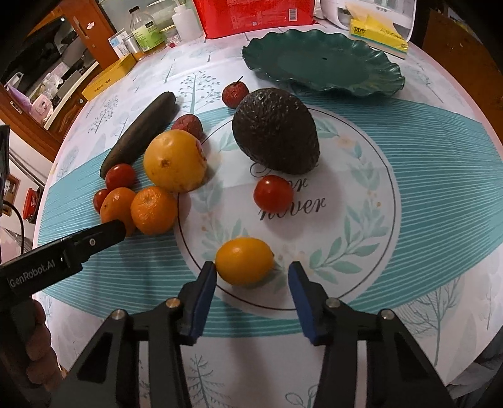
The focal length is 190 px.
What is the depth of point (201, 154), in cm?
14.4
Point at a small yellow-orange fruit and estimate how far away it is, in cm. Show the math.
Position in the image: (244, 260)
Endpoints: (214, 262), (274, 262)
Span in pixels = 274 − 214 = 60 px
Real span ≈ 3.7 cm
Depth = focal length × real span ÷ span in pixels = 190 × 3.7 ÷ 60 = 11.7 cm
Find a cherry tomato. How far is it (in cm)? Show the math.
Position in the image: (272, 193)
Endpoints: (255, 185), (291, 203)
Span in pixels = √((291 − 255)² + (203 − 185)²) = 40 px
Real span ≈ 2.8 cm
Depth = focal length × real span ÷ span in pixels = 190 × 2.8 ÷ 40 = 13.3 cm
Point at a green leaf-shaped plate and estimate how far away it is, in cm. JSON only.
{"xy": [323, 63], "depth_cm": 19.6}
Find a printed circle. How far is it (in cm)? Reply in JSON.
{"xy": [390, 195], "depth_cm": 13.2}
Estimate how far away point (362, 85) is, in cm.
16.8
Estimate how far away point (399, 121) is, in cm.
15.4
